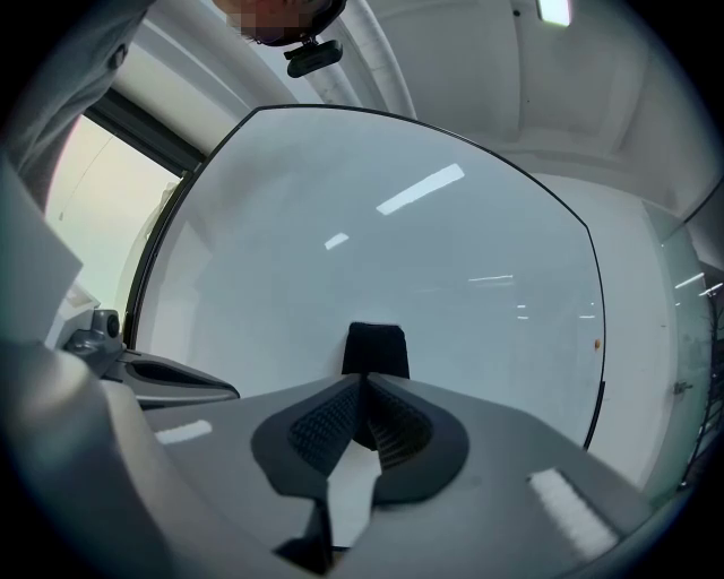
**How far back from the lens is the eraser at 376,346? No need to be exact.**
16 centimeters

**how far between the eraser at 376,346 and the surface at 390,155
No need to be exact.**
33 centimeters

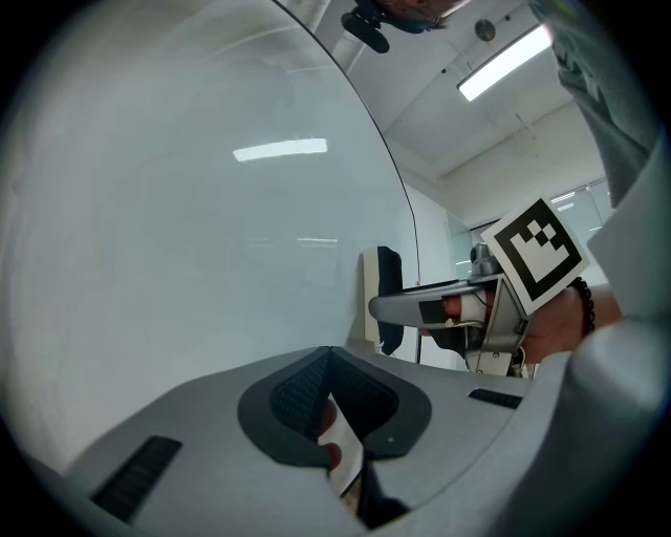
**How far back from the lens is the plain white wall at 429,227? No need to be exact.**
156 centimeters

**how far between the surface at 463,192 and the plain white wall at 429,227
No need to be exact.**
180 centimeters

